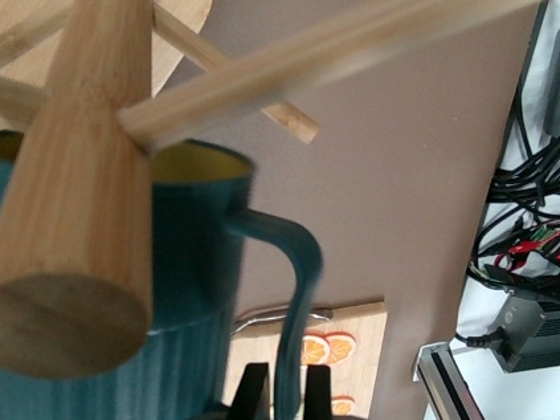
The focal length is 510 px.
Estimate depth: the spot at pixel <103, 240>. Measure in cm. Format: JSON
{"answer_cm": 7.7}
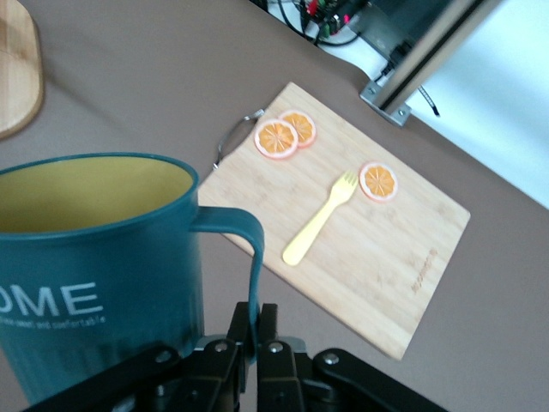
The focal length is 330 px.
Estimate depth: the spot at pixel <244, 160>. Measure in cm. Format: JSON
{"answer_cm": 43.7}
